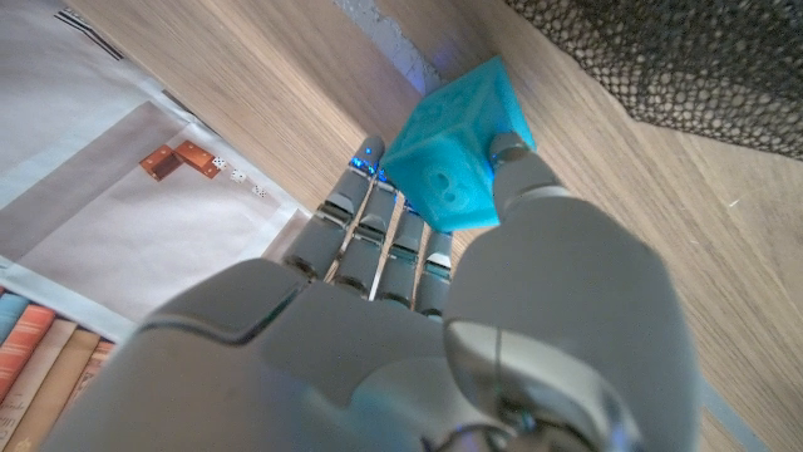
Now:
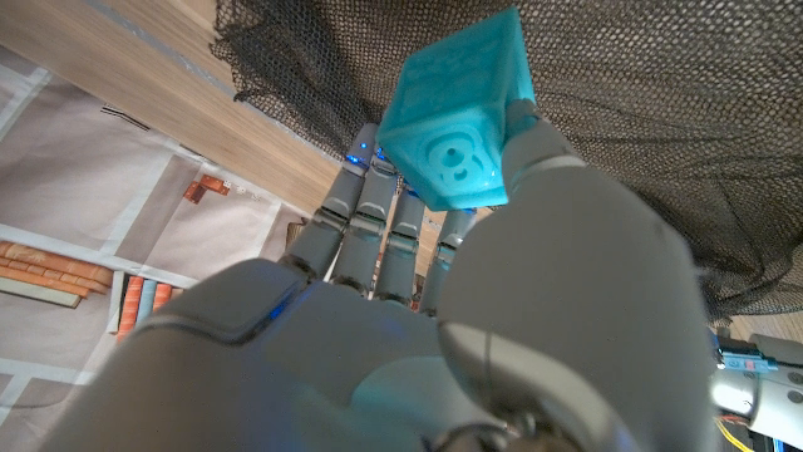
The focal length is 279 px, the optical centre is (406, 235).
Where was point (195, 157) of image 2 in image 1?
[180, 113]
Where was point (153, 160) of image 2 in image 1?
[109, 100]
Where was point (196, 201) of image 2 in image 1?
[159, 176]
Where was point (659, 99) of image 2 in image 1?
out of view
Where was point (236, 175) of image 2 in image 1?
[237, 152]
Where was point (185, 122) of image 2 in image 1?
[152, 20]
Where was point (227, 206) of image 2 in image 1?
[209, 195]
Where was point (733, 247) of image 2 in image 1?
out of view
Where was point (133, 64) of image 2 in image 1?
out of view
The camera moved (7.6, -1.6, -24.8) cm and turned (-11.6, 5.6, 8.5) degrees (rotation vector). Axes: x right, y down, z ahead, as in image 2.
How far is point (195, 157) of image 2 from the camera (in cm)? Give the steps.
In image 1: (180, 113)
Lens distortion: small, but non-square pixels can throw off triangulation
Depth ≈ 51.8 cm
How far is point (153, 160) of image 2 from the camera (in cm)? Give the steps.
In image 1: (109, 100)
Lens distortion: small, but non-square pixels can throw off triangulation
Depth ≈ 48.7 cm
